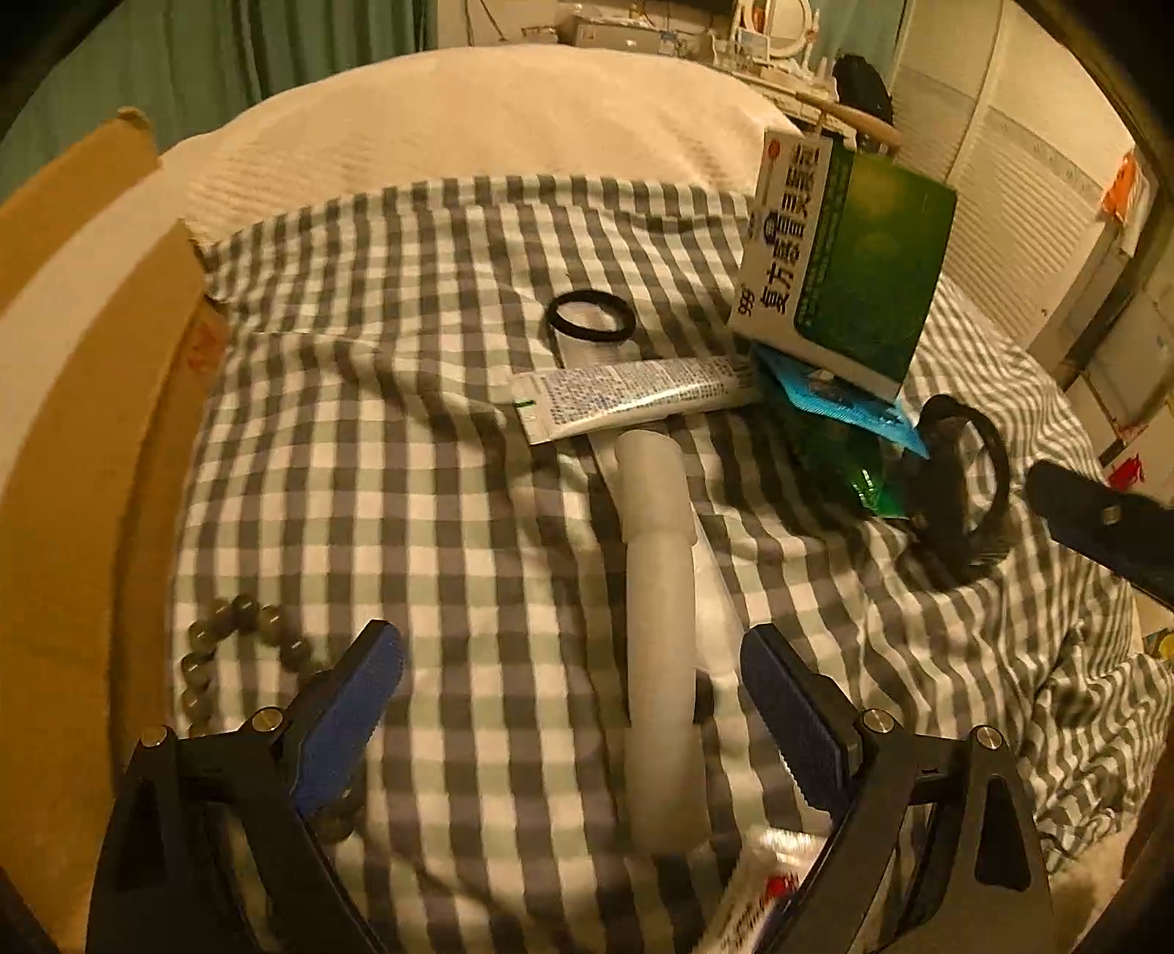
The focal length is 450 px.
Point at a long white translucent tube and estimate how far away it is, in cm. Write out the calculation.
Position in the image: (657, 624)
Opposite edges: (626, 643), (697, 640)
Span in pixels = sqrt((697 - 626)^2 + (643 - 640)^2) = 71 px
Real span: about 1.9 cm
Depth = focal length * real span / span in pixels = 450 * 1.9 / 71 = 12.0 cm
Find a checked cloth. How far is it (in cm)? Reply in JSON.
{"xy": [456, 412], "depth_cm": 14.8}
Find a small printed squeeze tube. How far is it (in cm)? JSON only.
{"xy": [632, 397], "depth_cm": 14.5}
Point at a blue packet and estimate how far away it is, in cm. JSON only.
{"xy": [837, 401], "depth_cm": 13.2}
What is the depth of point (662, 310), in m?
0.189
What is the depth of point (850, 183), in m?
0.102
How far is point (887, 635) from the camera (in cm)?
12.6
